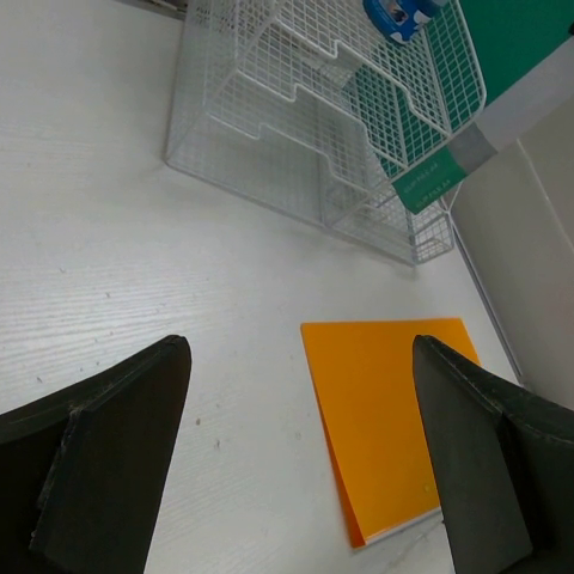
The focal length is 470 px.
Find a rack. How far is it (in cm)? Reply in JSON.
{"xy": [303, 113], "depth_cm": 69.4}
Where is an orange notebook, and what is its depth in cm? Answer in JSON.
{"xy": [360, 361], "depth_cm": 56.7}
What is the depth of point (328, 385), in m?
0.52
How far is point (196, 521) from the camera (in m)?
0.38
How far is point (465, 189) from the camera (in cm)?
89.1
